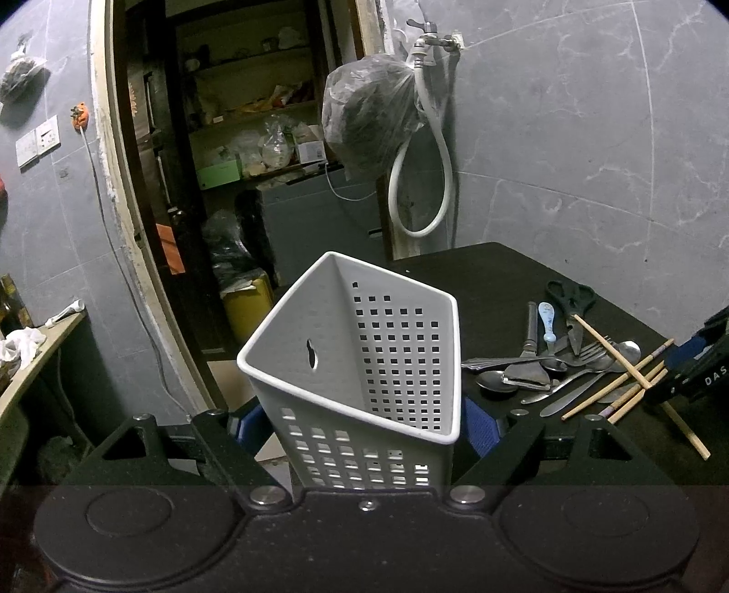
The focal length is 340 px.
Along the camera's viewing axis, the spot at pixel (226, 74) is 1531 mm out.
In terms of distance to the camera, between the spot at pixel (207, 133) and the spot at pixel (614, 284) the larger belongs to the spot at pixel (207, 133).
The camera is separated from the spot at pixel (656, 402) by 254 mm.
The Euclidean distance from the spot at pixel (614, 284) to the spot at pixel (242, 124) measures 2062 mm.
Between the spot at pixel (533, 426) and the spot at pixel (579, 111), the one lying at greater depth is the spot at pixel (579, 111).
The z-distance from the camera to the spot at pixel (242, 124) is 1725 mm.
